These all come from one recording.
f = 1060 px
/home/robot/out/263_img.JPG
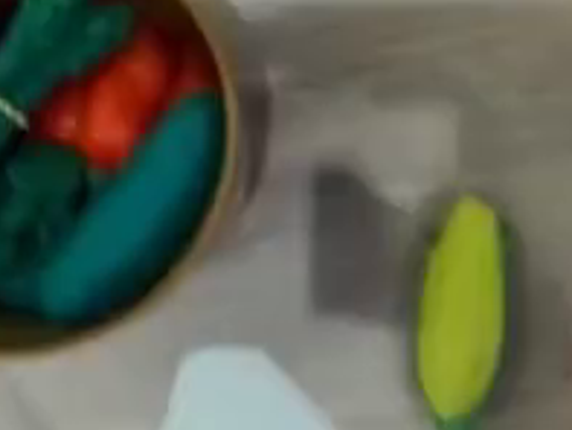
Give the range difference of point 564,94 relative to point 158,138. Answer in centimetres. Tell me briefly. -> It's 7.0 cm deeper.
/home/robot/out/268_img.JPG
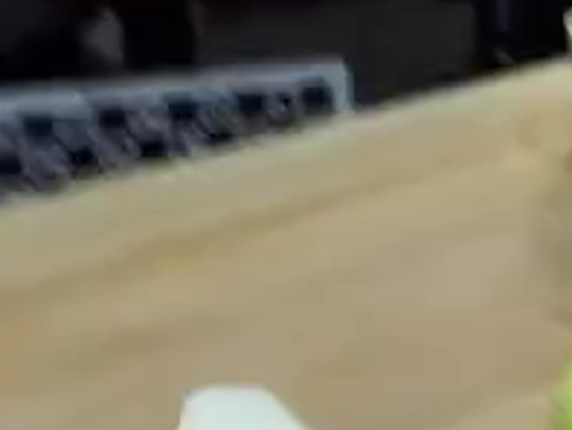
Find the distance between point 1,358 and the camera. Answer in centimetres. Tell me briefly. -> Around 52.0 cm.
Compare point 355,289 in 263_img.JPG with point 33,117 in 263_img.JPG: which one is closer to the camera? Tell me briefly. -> Looks like point 33,117 in 263_img.JPG.
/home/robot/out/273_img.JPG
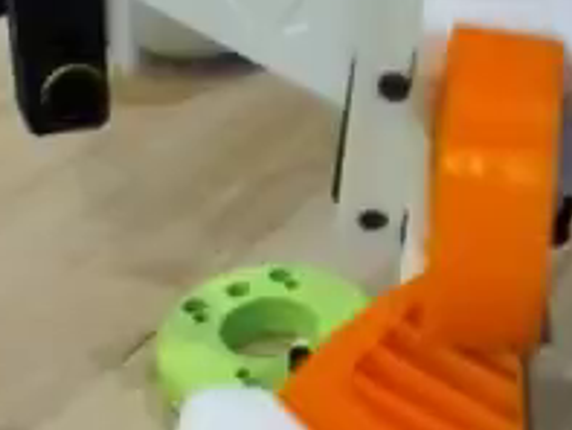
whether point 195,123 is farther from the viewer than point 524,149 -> Yes.
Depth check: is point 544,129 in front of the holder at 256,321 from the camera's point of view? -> Yes.
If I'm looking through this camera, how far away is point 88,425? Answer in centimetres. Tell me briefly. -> The depth is 41.8 cm.
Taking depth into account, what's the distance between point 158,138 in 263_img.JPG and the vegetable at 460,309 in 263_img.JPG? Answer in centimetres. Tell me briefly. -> Best guess: 13.1 cm.
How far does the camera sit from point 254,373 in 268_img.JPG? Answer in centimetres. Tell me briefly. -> Its depth is about 49.2 cm.
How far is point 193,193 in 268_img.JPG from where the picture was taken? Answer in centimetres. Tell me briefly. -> 66.3 cm or so.
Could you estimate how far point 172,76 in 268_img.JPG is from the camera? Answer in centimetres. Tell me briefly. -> 166.8 cm or so.
